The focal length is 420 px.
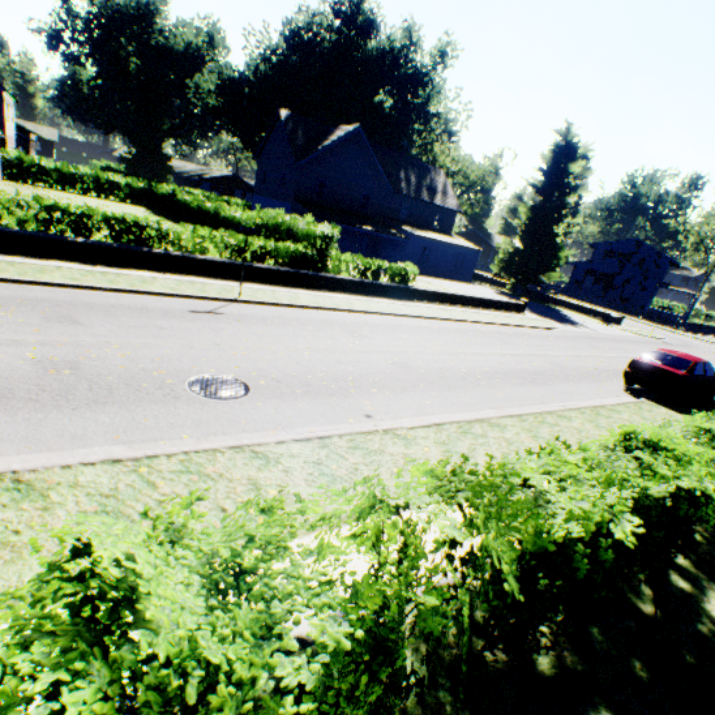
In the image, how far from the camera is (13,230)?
13.5 m

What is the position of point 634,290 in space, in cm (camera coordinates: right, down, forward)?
(3685, -882, 5563)

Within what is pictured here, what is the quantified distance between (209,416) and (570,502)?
5.47 meters

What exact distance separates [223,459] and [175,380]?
9.41ft

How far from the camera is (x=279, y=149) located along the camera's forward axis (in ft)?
133

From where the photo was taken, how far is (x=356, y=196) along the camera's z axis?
4134 cm

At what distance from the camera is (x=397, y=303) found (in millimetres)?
21251

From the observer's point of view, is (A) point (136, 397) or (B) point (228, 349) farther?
(B) point (228, 349)

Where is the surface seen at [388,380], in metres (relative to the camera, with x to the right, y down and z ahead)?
(0.78, 0.59, 10.47)

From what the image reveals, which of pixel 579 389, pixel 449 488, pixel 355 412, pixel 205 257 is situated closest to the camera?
pixel 449 488

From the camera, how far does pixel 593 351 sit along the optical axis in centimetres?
2137

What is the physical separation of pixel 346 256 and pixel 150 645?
66.4ft

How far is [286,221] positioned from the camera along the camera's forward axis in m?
22.8

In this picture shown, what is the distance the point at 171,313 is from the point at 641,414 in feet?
45.6

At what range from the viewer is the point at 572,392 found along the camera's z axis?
13294 mm

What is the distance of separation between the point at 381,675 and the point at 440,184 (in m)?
52.6

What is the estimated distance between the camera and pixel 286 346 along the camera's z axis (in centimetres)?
1119

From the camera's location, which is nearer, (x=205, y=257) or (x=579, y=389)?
(x=579, y=389)

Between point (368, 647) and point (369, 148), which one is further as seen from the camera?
point (369, 148)

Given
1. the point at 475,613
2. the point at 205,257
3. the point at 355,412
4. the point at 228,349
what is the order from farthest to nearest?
the point at 205,257
the point at 228,349
the point at 355,412
the point at 475,613

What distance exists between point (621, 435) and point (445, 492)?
128 inches

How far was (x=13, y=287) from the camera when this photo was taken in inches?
426

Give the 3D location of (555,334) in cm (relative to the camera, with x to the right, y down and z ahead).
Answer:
(1139, -127, 2401)
